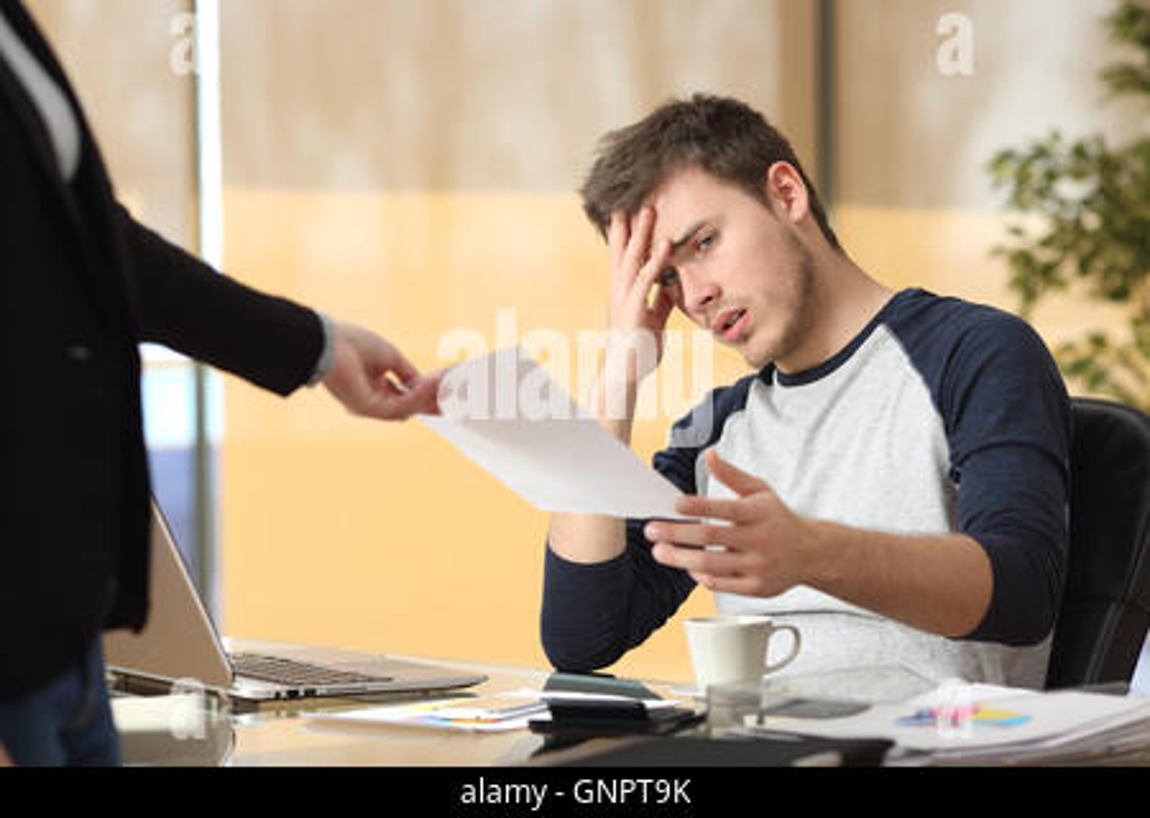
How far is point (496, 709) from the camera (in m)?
2.621
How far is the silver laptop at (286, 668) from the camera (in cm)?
278.8
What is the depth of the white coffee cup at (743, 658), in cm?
260.3
